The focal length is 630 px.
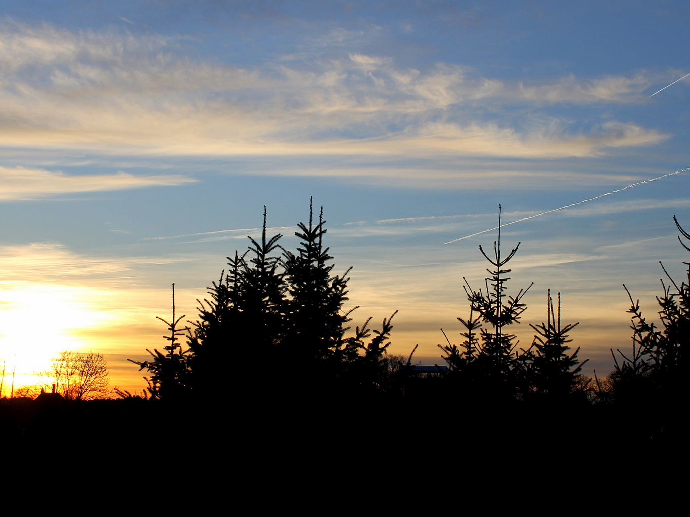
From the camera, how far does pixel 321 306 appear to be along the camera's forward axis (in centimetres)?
1458

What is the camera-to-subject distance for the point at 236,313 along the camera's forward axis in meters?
13.5

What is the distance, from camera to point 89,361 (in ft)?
236

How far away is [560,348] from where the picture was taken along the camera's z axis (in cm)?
1703

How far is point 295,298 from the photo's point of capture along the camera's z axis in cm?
1504

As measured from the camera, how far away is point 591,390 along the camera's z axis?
16942 millimetres

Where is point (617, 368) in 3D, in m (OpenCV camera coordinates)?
(5.02, 2.03, 11.70)

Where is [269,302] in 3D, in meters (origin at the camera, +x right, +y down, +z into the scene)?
(-1.82, 1.06, 14.94)

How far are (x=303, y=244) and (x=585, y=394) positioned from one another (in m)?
7.99

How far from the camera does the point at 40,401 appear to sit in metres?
30.9

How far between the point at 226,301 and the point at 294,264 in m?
1.90

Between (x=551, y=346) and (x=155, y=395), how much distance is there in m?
10.3

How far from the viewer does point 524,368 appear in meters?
15.8

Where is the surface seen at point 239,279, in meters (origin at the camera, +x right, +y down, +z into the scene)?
(-2.84, 0.57, 16.71)

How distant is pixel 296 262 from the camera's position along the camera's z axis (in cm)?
1535

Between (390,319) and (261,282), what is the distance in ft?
13.6
